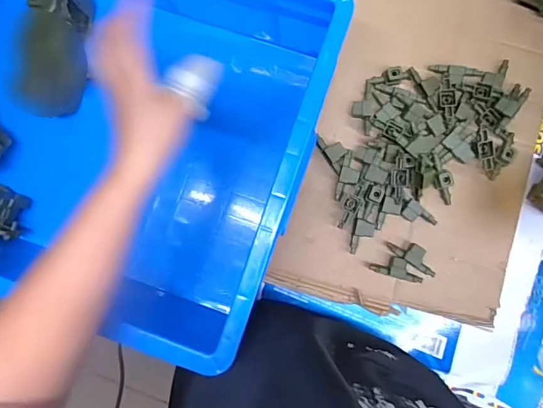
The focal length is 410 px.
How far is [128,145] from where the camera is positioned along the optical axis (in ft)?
1.113

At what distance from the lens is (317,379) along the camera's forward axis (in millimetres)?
305

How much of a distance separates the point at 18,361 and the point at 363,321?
1.246 feet

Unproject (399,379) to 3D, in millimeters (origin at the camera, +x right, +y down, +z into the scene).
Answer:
(115, 155, 369)

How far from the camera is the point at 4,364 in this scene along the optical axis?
0.293 meters

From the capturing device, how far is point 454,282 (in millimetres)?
522

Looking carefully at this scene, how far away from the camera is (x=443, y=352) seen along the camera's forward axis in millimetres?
522

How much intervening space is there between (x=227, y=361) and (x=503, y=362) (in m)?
0.365

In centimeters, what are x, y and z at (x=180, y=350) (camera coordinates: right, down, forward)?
(-8.3, 13.5, 39.2)

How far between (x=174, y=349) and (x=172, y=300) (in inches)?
5.80

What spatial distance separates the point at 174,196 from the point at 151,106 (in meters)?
0.224

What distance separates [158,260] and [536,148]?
52.1 cm

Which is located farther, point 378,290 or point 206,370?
point 378,290

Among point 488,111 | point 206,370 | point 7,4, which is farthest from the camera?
point 7,4

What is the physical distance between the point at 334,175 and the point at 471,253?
20.5 centimetres

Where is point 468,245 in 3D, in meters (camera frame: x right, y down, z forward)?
(0.257, 0.052, 0.525)

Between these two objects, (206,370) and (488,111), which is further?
(488,111)

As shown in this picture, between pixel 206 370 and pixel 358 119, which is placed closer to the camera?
pixel 206 370

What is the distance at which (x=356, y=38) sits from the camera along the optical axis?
0.553 metres

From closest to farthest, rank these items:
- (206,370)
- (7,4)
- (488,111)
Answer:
(206,370) → (488,111) → (7,4)

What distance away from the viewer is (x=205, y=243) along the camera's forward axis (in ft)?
1.805

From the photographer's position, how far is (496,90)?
510 millimetres

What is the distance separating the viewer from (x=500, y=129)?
506 mm
